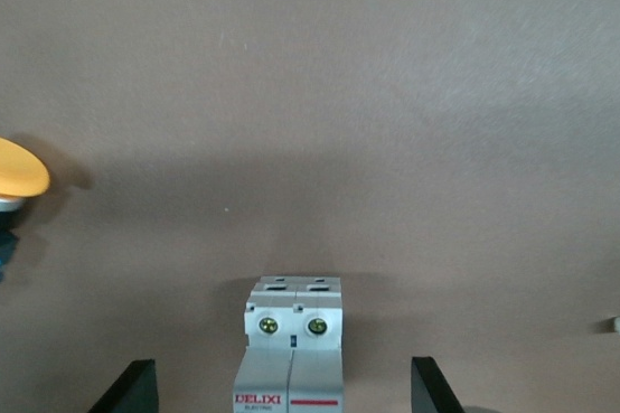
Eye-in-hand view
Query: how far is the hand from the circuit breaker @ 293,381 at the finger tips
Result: 2.1 centimeters in a straight line.
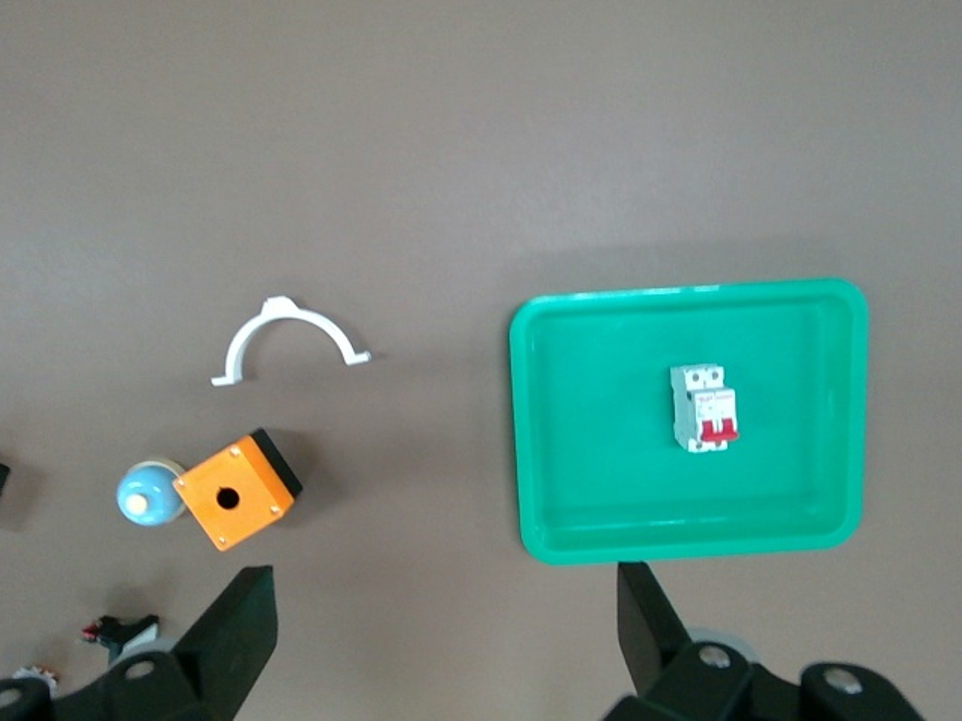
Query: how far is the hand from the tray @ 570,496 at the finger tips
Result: 44.1 centimeters in a straight line.
